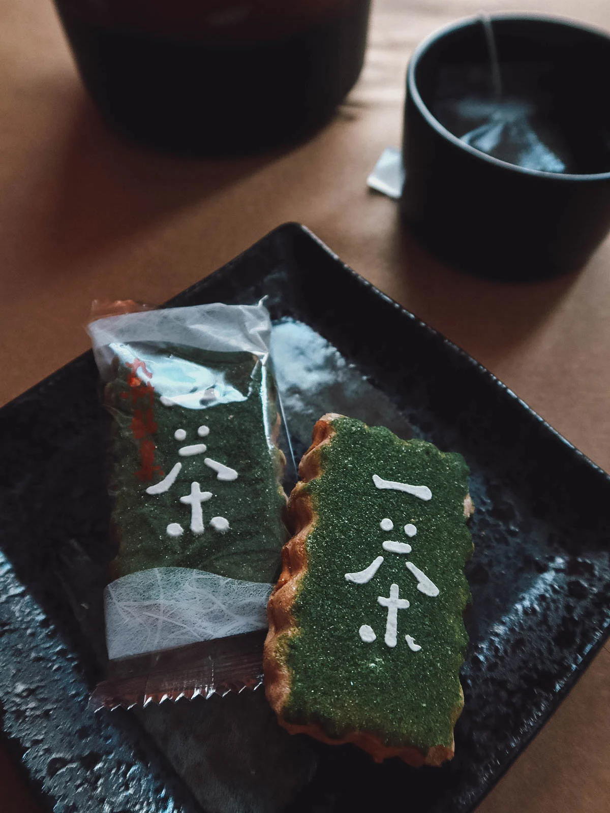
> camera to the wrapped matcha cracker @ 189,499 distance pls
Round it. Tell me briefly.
Approximately 23 cm.
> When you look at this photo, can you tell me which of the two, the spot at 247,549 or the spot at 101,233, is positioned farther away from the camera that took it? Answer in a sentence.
The spot at 101,233 is more distant.
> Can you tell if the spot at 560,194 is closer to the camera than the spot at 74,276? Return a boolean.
true
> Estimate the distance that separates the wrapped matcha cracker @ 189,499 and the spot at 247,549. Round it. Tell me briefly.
Roughly 2 cm in a straight line.
